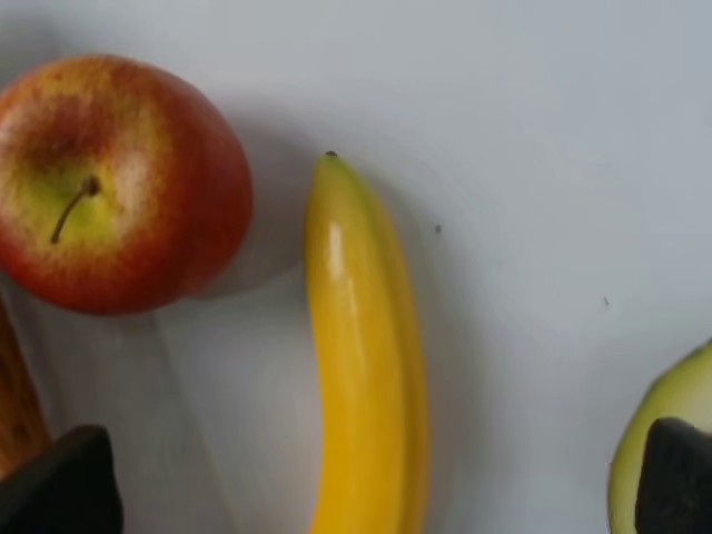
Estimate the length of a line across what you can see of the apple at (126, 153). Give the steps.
Actual span ≈ 7.2 cm
Edge pixels: (126, 59), (126, 313)
Apparent span = 313 − 59 = 254 px
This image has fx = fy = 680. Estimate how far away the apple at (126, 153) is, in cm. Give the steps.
Depth = focal length × actual span ÷ apparent span = 680 × 7.2 ÷ 254 = 19.3 cm
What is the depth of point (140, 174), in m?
0.18
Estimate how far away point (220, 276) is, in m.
0.27
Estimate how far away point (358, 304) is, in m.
0.21
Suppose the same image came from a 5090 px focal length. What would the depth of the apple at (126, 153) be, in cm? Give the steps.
Depth = focal length × actual span ÷ apparent span = 5090 × 7.2 ÷ 254 = 144.3 cm
